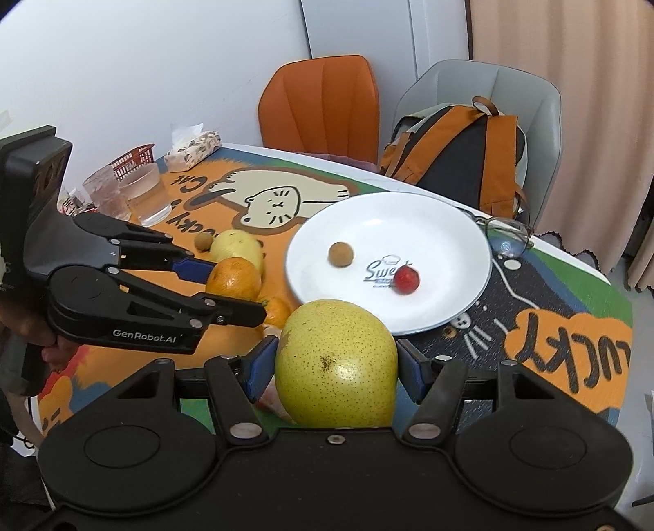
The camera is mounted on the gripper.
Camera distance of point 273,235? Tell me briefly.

16.3 inches from the camera.

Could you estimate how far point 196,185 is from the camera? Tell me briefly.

Around 23.5 inches.

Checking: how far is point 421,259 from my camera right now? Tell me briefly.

Maybe 12.9 inches.

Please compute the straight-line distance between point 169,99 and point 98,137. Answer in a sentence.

The distance is about 10.7 inches.

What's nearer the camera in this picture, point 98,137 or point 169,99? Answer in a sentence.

Point 98,137 is nearer the lens.

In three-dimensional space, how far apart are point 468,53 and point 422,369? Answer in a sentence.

It comes to 57.8 inches.

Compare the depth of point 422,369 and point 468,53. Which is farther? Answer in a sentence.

Point 468,53 sits farther back.

